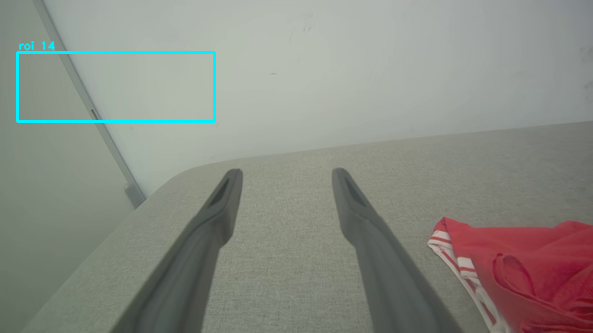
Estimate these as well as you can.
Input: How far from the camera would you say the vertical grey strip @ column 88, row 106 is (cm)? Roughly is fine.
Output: about 70 cm
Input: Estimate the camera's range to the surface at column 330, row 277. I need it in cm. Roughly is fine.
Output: about 23 cm
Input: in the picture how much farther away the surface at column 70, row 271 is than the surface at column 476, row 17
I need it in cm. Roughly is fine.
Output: about 9 cm
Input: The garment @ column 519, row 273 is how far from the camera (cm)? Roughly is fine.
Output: about 16 cm
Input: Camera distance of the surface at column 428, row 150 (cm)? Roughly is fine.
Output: about 41 cm
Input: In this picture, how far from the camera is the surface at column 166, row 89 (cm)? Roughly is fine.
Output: about 68 cm
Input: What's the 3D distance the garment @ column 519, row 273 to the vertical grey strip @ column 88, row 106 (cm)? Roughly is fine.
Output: about 102 cm
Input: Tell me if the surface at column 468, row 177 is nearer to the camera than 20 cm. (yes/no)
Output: no
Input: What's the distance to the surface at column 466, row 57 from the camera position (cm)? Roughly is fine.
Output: about 56 cm
